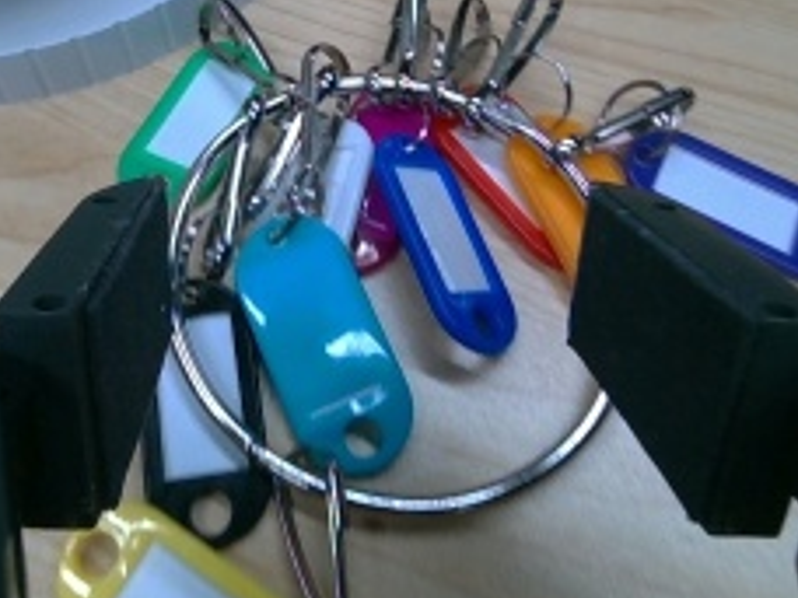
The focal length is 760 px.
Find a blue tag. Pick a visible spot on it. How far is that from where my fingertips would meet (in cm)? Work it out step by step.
Where the fingertips would meet: at (369, 268), depth: about 11.2 cm
Blue tag: at (442, 239), depth: about 14.4 cm
Forward = object depth - fingertip depth = 14.4 - 11.2 = 3.2 cm
Right of the fingertips: about 1.6 cm
Down from the fingertips: about -0.3 cm
Distance = sqrt(forward^2 + right^2 + down^2) = sqrt(3.2^2 + 1.6^2 + (-0.3)^2) = 3.6 cm
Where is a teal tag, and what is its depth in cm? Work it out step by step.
Location: (341, 382)
Edge pixels: (269, 226), (377, 469)
Span in the image = sqrt((377 - 269)^2 + (469 - 226)^2) = 266 px
Physical span: about 4.7 cm
Depth = focal length * physical span / span in the image = 760 * 4.7 / 266 = 13.4 cm
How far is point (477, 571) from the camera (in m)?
0.126
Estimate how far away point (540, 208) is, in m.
0.154
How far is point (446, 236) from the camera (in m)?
0.144
